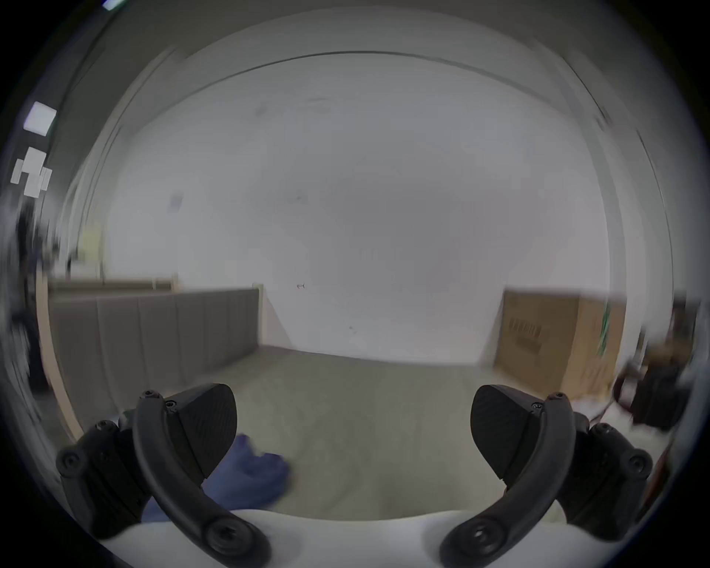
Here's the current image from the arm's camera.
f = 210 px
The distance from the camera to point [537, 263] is 105.0 centimeters.
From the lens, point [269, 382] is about 79.2 centimeters away.
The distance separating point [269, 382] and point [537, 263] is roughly 170.2 centimeters.
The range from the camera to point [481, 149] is 109.0 centimeters.
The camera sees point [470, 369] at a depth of 96.9 centimeters.
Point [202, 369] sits 68.6 centimeters from the camera.
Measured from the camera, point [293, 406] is 64.0 centimeters away.
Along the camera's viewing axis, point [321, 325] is 122.5 centimeters out.
